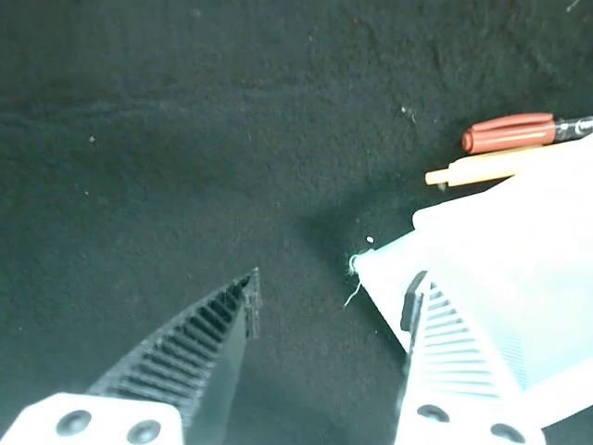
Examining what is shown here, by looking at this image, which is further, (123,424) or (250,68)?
(250,68)

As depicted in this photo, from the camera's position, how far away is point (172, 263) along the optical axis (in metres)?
0.23

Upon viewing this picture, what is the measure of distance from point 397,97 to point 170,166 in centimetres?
12.5

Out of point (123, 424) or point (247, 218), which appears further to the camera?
point (247, 218)

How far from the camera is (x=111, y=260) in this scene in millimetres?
232

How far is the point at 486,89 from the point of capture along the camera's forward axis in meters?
0.21

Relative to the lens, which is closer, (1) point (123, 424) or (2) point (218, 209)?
(1) point (123, 424)

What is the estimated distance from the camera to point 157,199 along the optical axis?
0.23 meters

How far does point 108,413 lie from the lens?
7.3cm

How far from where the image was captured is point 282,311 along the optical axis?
22.6cm

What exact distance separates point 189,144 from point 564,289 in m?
0.20

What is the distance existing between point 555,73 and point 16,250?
0.985 feet

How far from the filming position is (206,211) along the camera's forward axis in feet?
0.74

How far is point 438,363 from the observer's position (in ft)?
0.30

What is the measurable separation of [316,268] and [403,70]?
0.363 feet

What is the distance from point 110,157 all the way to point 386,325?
0.17m

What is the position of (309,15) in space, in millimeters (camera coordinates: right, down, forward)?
(7, -104, 215)

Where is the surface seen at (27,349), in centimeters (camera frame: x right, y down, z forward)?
(-15.4, 7.4, 24.0)

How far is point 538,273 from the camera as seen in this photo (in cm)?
19.2

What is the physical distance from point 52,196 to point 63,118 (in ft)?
0.14

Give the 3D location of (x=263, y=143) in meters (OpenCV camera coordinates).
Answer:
(-0.018, -0.040, 0.221)
